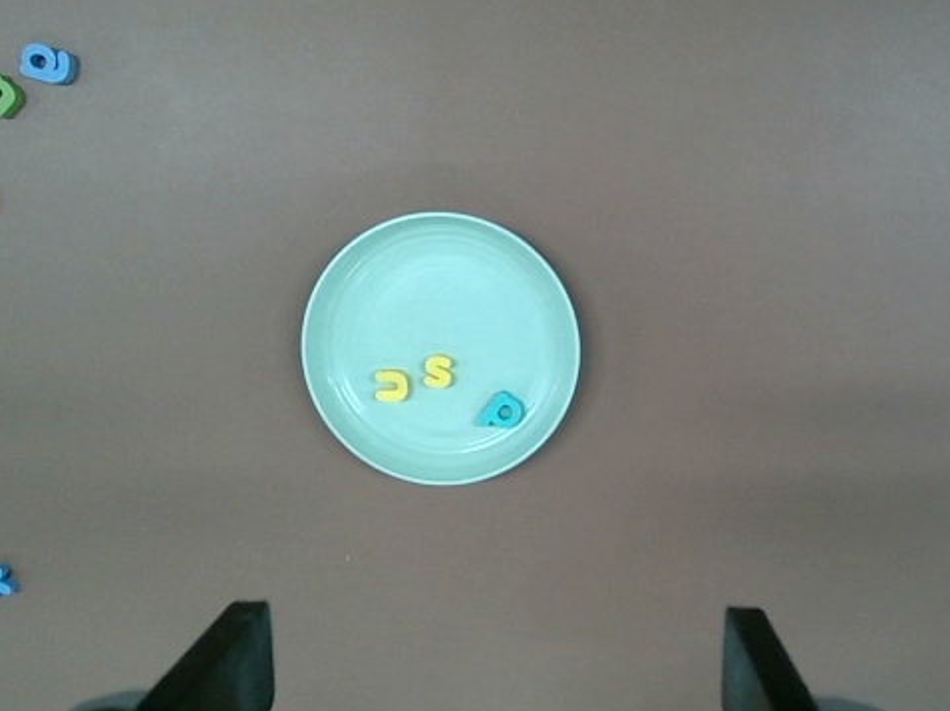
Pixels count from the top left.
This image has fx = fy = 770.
Q1. Could you tell me how far to the left or right the green plate at pixel (436, 279) is from the fingers?
A1. Left by 0.072 meters

Q2. the depth at the green plate at pixel (436, 279)?
A2. Roughly 0.561 meters

